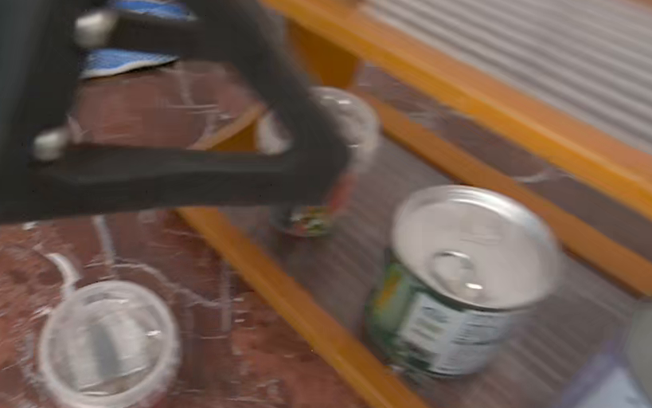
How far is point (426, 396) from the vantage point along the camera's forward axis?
0.322 m

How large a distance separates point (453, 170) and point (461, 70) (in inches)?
8.18

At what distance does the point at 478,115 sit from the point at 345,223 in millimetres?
180

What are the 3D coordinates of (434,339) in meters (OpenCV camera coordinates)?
(0.051, 0.065, 0.295)

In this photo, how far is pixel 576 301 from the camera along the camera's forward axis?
1.269 feet

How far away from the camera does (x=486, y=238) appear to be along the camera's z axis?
30.6 centimetres

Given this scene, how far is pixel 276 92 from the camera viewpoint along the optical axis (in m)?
0.110

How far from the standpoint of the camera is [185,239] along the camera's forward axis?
372 mm

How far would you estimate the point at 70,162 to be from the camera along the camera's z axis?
0.097 metres

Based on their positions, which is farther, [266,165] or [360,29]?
[360,29]

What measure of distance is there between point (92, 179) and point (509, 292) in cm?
22.6

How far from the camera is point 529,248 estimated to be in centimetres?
30.4

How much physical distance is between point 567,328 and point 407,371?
0.108 meters

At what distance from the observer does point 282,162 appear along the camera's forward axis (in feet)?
0.392

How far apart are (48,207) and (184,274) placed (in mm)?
264

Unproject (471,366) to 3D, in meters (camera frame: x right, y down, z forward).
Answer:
(0.072, 0.081, 0.311)

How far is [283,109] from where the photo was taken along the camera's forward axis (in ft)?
0.368

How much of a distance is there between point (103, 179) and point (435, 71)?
17.0 centimetres

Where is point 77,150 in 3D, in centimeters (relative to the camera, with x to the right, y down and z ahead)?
(-4.9, -1.1, 10.1)
